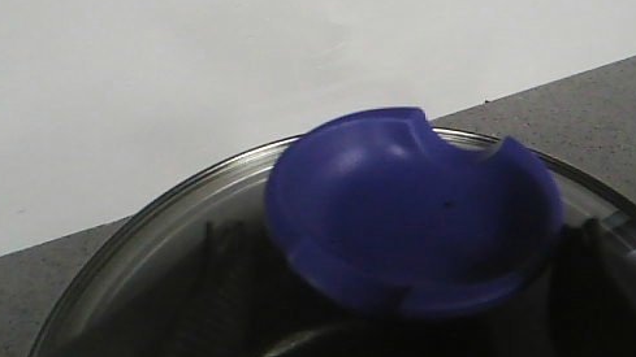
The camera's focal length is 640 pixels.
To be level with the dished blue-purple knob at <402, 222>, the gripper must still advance 0.4 inches.
